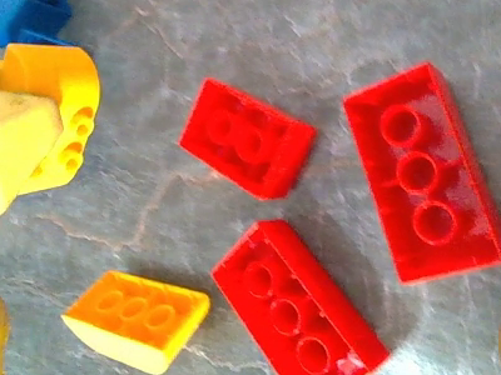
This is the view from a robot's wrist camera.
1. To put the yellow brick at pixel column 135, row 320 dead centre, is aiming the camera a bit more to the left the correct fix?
Yes.
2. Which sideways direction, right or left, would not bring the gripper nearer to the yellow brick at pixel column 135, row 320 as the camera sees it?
Right.
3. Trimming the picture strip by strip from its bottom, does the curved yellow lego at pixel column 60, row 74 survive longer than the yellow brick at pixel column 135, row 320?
Yes.
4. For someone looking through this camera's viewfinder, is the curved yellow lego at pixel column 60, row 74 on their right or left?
Left.
